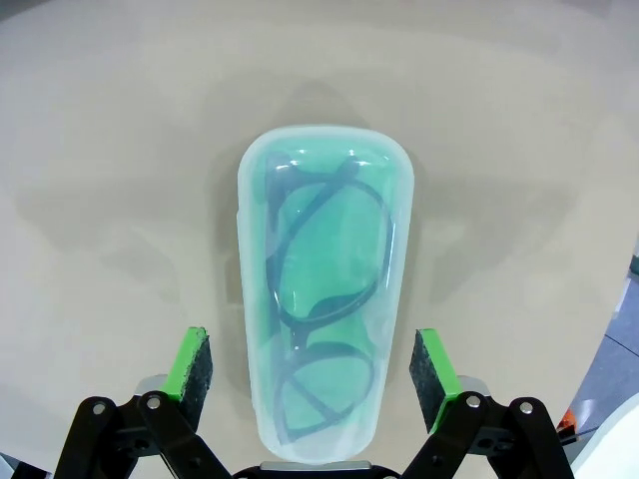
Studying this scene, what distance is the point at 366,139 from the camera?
0.437 feet

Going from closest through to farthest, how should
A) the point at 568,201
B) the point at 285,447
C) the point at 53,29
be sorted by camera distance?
the point at 53,29
the point at 568,201
the point at 285,447

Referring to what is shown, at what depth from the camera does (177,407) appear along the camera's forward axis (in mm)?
92

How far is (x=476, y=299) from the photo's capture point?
167 mm

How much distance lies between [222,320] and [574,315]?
19.9 cm

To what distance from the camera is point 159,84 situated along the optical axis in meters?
0.12

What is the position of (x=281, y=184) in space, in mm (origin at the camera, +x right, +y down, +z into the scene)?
(-15, -23, 133)

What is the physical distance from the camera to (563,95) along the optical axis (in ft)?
0.42

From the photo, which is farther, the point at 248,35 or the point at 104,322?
the point at 104,322

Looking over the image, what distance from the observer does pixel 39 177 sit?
135 millimetres

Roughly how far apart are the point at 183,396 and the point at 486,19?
0.18 m

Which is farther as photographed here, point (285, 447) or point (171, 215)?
point (285, 447)

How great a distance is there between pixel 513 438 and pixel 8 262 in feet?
0.82

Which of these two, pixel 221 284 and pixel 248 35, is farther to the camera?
pixel 221 284

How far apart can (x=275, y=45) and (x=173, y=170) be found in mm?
65

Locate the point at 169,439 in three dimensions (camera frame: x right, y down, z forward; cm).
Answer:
(-3.7, 4.8, 7.5)

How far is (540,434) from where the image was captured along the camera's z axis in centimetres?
7.4

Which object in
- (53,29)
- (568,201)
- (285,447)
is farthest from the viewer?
(285,447)

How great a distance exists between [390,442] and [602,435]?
0.27 metres

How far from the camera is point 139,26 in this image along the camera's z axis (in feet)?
0.37

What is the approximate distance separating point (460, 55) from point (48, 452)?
42.8 cm

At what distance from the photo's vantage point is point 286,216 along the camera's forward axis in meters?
0.14

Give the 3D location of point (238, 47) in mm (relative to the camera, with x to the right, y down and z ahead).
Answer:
(-31, -76, 121)
